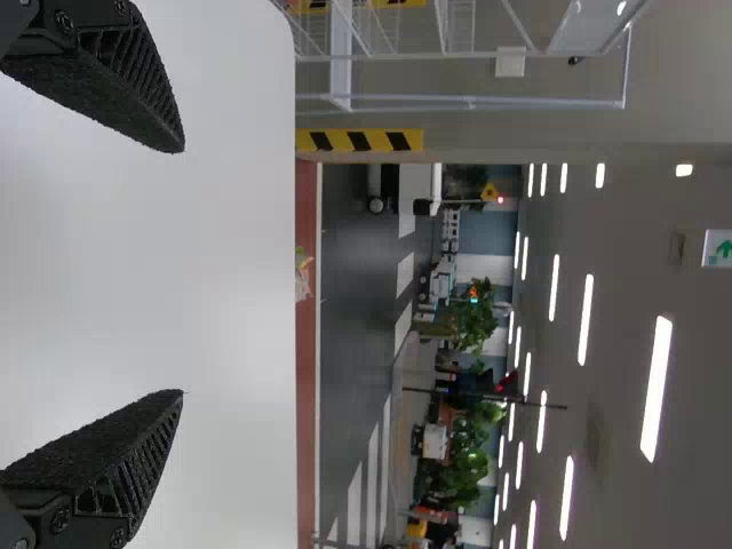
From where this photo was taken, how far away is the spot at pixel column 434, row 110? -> I'd say 1.938 m.
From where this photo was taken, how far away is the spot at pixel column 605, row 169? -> I'd say 5.689 m.
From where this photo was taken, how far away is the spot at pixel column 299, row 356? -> I'd say 2.990 m.
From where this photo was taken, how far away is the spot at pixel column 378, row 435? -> I'd say 5.948 m.
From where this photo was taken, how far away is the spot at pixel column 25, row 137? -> I'd say 0.236 m.
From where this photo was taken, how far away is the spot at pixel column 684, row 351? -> I'd say 3.417 m.
